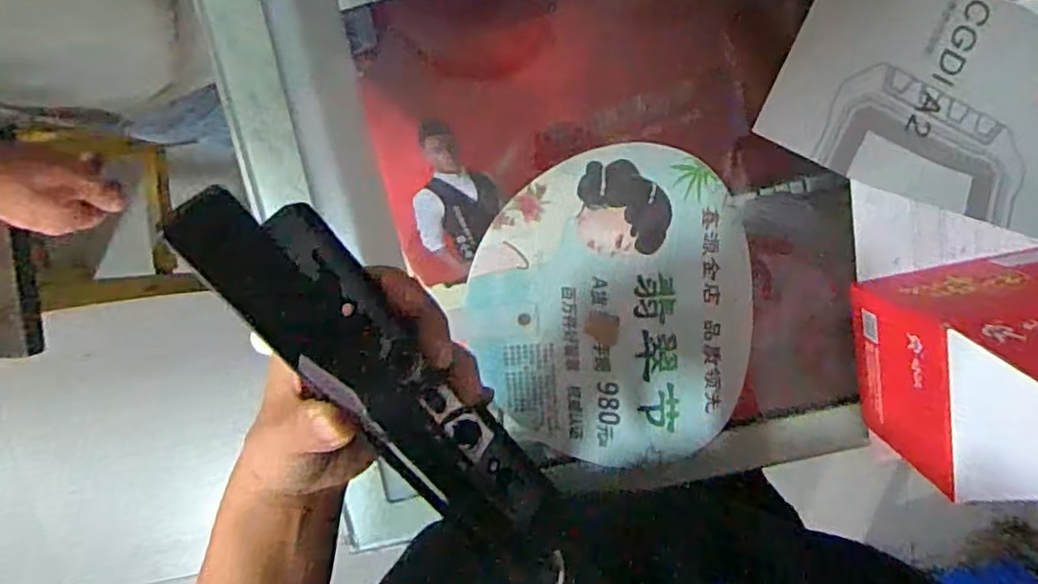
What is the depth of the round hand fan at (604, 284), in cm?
43.4
